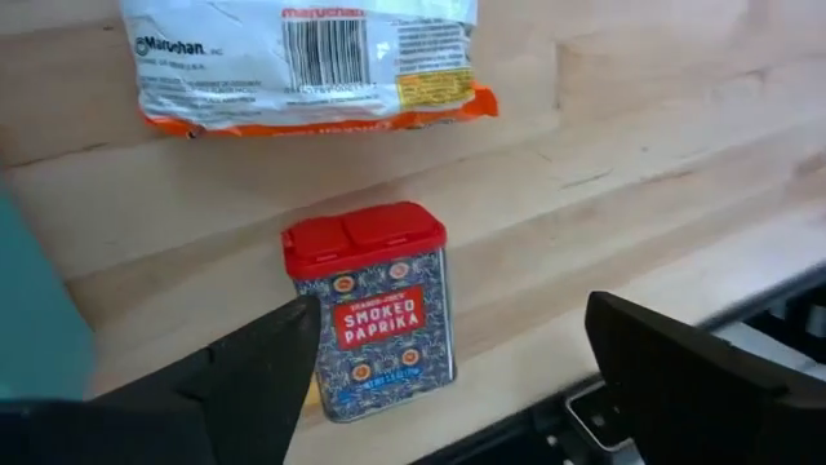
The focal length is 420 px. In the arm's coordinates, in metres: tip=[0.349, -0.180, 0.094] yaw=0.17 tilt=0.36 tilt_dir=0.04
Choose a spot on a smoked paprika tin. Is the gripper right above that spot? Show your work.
Smoked paprika tin: at (363, 256)
Going straight down, the gripper lands at: (380, 220)
Offset right in the picture ≈ -0.012 m
Offset up in the picture ≈ -0.008 m
Picture right, in the arm's axes = (cos(yaw), sin(yaw)) = (cos(0.17), sin(0.17)) = (0.986, 0.169)
Picture up, in the arm's axes = (-sin(yaw), cos(yaw)) = (-0.169, 0.986)
Move = offset right × picture right + offset up × picture up = -0.012 × (0.986, 0.169) + (-0.008) × (-0.169, 0.986) = (-0.010, -0.010) m
Target = tip + move = (0.349, -0.180) + (-0.010, -0.010) = (0.339, -0.190) m
Length of the move = √((-0.010)² + (-0.010)²) = 0.014 m
Lined up (within 0.02 m)? 0.014 < 0.02, so yes
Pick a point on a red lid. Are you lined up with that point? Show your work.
Red lid: at (333, 244)
Going straight down, the gripper lands at: (380, 220)
Offset right in the picture ≈ -0.020 m
Offset up in the picture ≈ -0.006 m
Picture right, in the arm's axes = (cos(yaw), sin(yaw)) = (cos(0.17), sin(0.17)) = (0.986, 0.169)
Picture up, in the arm's axes = (-sin(yaw), cos(yaw)) = (-0.169, 0.986)
Move = offset right × picture right + offset up × picture up = -0.020 × (0.986, 0.169) + (-0.006) × (-0.169, 0.986) = (-0.019, -0.009) m
Target = tip + move = (0.349, -0.180) + (-0.019, -0.009) = (0.330, -0.189) m
Length of the move = √((-0.019)² + (-0.009)²) = 0.021 m
Lined up (within 0.02 m)? 0.021 ≥ 0.02, so no
